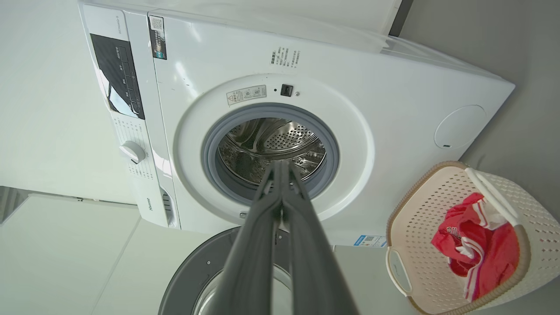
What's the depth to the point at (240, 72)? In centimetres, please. 38 centimetres, roughly.
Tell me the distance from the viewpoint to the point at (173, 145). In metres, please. The point at (173, 145) sits about 0.49 metres away.
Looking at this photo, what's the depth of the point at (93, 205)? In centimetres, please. It's roughly 143 centimetres from the lens.
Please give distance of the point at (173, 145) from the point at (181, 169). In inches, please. Close to 3 inches.
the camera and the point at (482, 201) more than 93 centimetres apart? no
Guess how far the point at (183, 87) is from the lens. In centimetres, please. About 40 centimetres from the camera.
